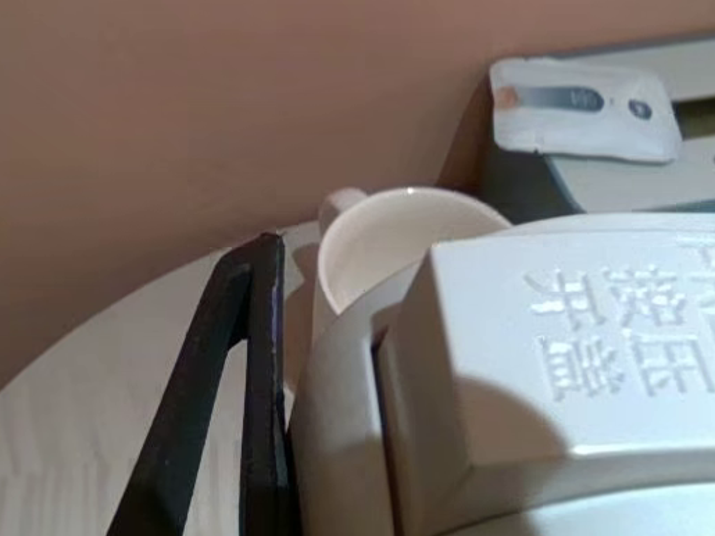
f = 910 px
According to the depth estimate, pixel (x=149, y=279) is 0.548 m from the camera.
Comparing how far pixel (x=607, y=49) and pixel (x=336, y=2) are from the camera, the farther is pixel (x=607, y=49).
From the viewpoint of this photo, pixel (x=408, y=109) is 0.514 m away.
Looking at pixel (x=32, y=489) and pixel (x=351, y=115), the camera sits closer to pixel (x=32, y=489).
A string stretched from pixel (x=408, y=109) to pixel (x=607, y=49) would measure 0.114 m.
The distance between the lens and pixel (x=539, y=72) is 0.486 m.
